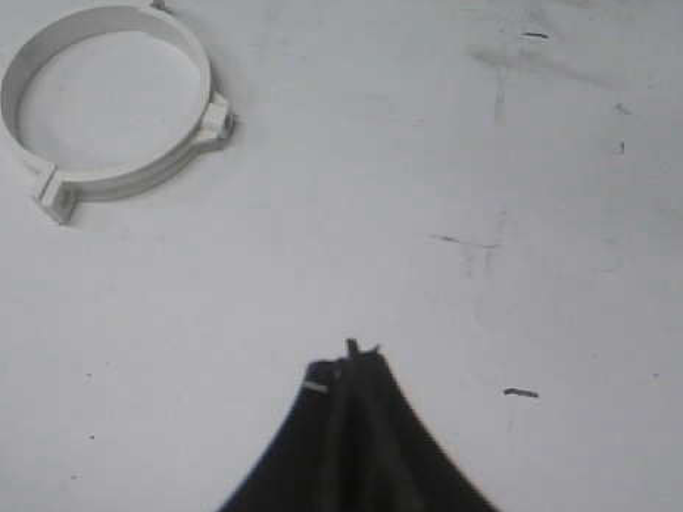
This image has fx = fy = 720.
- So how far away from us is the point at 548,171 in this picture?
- 0.386 metres
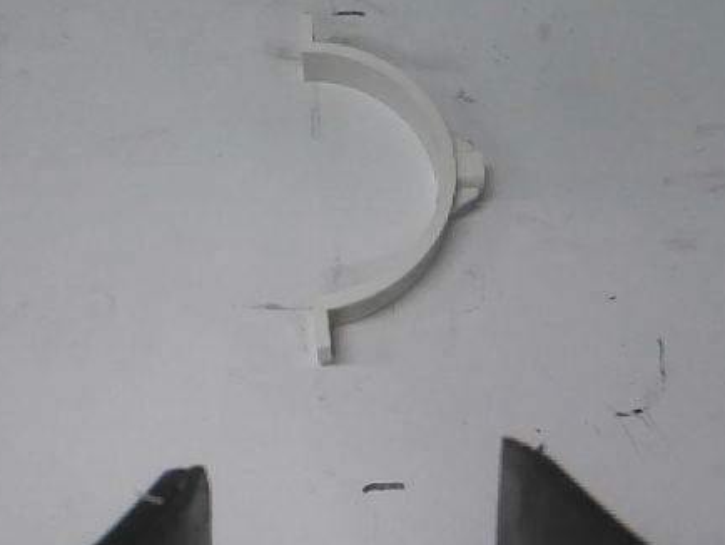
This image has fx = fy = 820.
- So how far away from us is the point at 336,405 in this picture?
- 0.314 metres
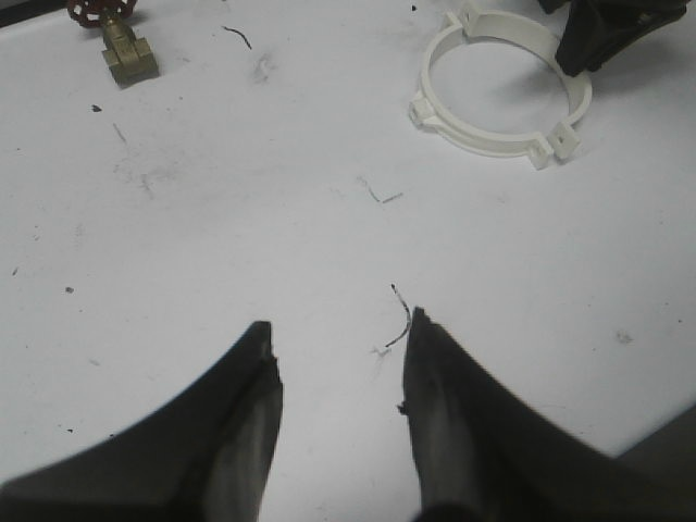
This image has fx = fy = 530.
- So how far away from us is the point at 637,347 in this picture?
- 0.337 metres
